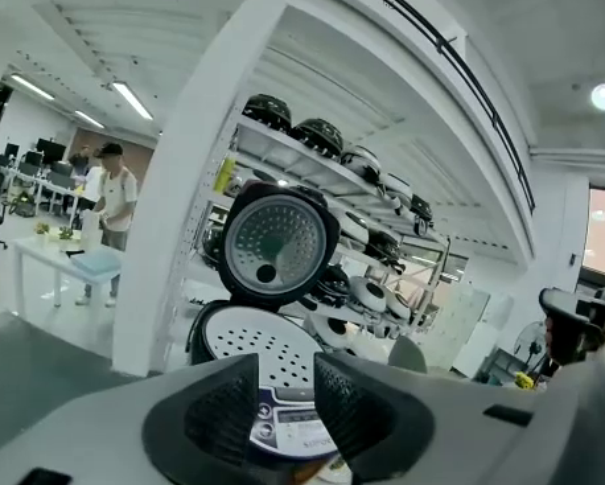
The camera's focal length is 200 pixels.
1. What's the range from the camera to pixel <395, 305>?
165.5 centimetres or so.
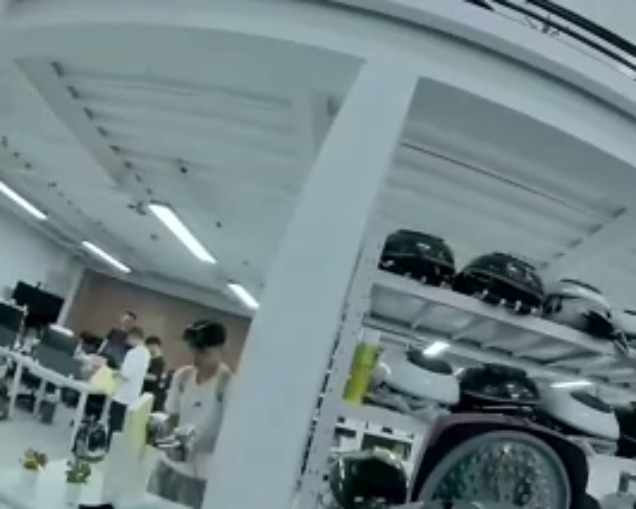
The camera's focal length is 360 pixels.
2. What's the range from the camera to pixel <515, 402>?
95.2 centimetres or so.
